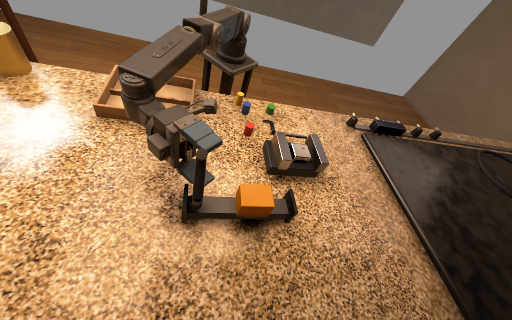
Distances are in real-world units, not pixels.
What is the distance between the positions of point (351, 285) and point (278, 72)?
2909 millimetres

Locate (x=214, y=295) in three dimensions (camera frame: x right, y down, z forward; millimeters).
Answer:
(-73, 237, 374)

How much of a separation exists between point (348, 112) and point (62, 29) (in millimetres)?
3363

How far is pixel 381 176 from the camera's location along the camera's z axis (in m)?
0.702

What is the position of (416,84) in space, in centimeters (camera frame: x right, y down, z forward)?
(257.6, -121.2, 343.5)

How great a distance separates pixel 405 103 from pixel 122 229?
422.7 cm

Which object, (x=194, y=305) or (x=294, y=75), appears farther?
(x=294, y=75)

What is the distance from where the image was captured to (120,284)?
1.145 feet

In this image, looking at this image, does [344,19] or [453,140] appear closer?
[453,140]

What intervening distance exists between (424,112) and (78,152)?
4148 millimetres

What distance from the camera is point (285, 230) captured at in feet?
1.603

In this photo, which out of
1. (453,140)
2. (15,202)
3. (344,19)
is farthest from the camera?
(344,19)

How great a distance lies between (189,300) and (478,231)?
2.653 feet

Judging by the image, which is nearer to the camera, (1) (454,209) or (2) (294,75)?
(1) (454,209)

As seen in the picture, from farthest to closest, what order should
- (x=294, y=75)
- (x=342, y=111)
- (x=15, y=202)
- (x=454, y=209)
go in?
(x=294, y=75)
(x=342, y=111)
(x=454, y=209)
(x=15, y=202)

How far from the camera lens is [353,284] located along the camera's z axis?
454 millimetres

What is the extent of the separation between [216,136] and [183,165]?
12.1cm

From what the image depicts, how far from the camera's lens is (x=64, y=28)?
226.0 centimetres

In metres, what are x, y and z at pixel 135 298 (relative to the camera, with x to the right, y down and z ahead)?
(-0.193, 0.222, 0.343)

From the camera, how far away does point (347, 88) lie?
10.640ft

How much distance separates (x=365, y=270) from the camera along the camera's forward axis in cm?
48.1

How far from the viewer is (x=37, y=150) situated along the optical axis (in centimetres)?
44.8

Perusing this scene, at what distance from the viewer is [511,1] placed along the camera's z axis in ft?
8.015
